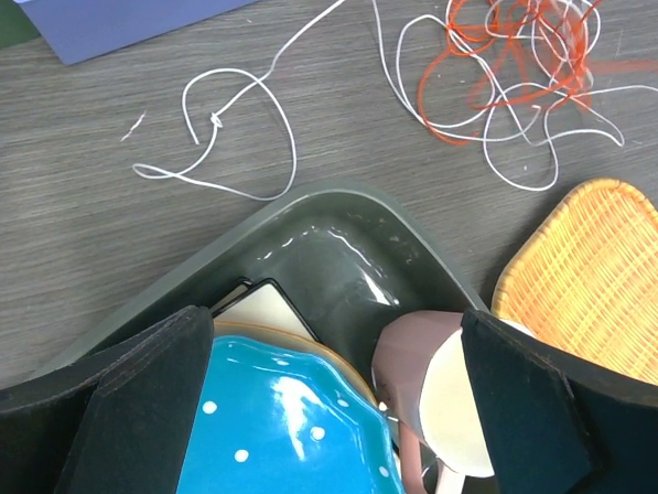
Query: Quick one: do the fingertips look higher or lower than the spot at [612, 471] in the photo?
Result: higher
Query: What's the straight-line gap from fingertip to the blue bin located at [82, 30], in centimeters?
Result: 23.7
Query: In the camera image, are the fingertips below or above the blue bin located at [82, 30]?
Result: below
